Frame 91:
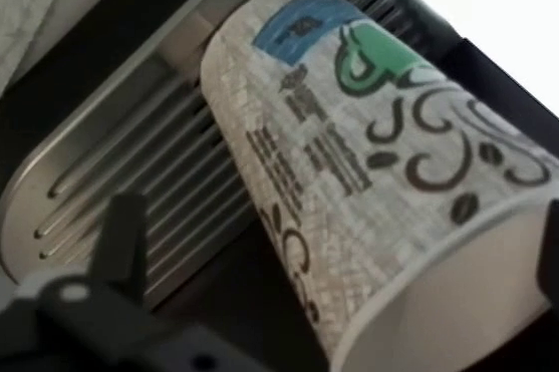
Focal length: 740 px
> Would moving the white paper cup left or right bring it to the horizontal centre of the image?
left
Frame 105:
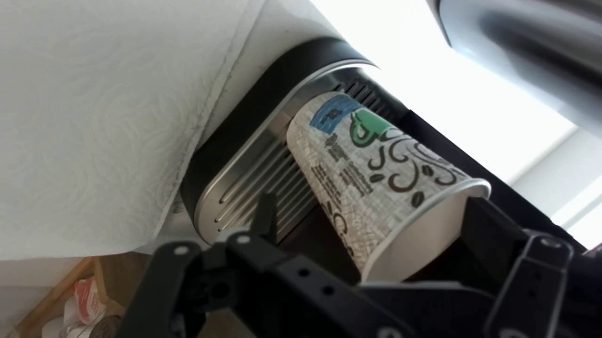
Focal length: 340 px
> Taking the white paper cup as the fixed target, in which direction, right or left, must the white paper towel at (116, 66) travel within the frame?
right
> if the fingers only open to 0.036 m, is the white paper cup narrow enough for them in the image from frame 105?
no
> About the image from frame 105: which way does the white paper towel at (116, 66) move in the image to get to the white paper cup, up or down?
down
